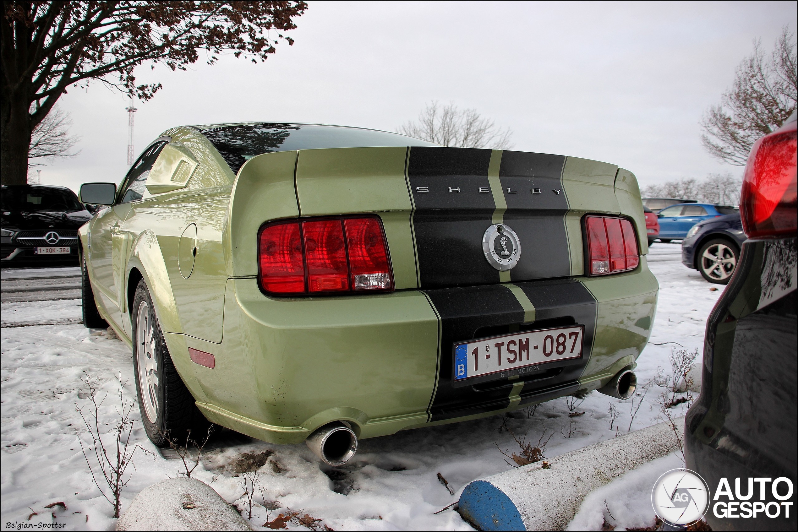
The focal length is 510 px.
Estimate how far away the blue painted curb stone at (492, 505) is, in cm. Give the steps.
Endpoints: (466, 487), (525, 530)
Physical size ≈ 21.4 cm
Size in pixels = √((525 − 466)² + (530 − 487)²) = 73 px
Depth = focal length × physical size / size in pixels = 510 × 21.4 / 73 = 149.5 cm
